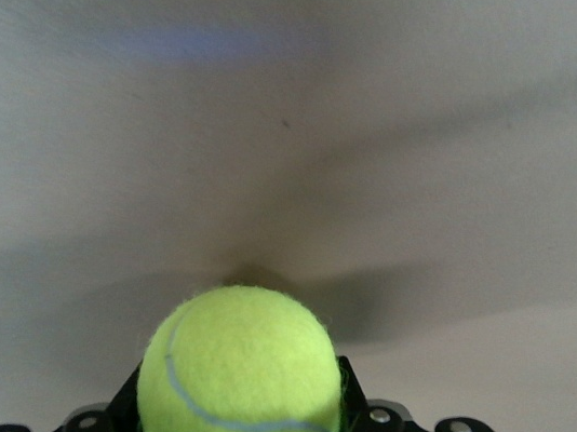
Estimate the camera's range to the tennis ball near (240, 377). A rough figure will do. 11 cm
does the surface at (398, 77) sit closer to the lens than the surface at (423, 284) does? yes
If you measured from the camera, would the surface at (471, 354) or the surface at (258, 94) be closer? the surface at (258, 94)
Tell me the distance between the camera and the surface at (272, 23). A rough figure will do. 10 cm
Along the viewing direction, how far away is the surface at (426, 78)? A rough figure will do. 11 cm
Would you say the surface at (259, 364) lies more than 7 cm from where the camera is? yes
